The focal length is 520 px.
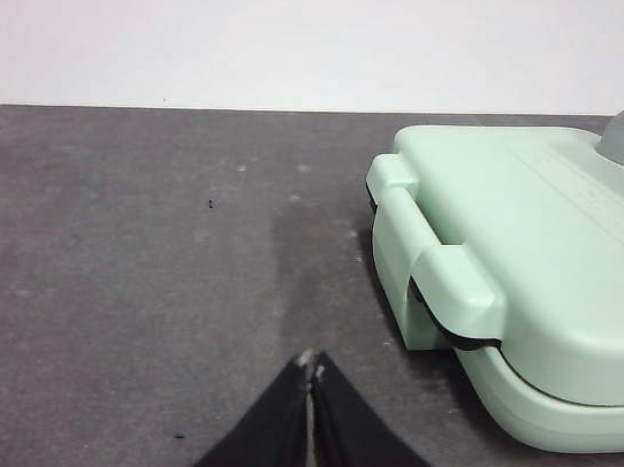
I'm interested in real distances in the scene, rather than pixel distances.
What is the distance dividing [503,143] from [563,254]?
0.498 ft

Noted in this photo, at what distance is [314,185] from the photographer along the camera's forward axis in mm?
504

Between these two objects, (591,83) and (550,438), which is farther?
(591,83)

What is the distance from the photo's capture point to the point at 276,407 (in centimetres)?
9.2

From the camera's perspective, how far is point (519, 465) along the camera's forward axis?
0.246 meters

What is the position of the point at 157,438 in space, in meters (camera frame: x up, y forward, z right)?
(-0.098, 0.248, -0.074)

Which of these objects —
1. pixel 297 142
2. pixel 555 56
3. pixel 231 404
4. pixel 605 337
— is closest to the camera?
pixel 605 337

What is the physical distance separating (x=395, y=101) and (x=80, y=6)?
1.350 ft

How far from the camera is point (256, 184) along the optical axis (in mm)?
500

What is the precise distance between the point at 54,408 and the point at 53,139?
0.394 m

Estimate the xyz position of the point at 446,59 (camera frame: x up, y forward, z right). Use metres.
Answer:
(0.235, 0.712, 0.180)

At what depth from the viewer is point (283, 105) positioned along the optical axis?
71.3 cm

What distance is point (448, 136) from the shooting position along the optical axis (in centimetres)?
38.3

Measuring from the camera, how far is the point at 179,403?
267 millimetres

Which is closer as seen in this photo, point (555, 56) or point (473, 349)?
point (473, 349)

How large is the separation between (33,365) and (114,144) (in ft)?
1.107

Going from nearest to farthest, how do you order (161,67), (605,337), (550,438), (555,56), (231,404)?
(605,337) → (550,438) → (231,404) → (161,67) → (555,56)

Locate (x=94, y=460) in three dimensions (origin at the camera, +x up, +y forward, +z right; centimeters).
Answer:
(-10.3, 23.6, -9.8)

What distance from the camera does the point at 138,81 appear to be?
66.9 cm

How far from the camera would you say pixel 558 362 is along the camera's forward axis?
20.4 cm

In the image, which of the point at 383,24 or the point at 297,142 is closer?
the point at 297,142

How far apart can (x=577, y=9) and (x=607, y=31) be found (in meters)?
0.059

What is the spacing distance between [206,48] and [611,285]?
1.863 ft
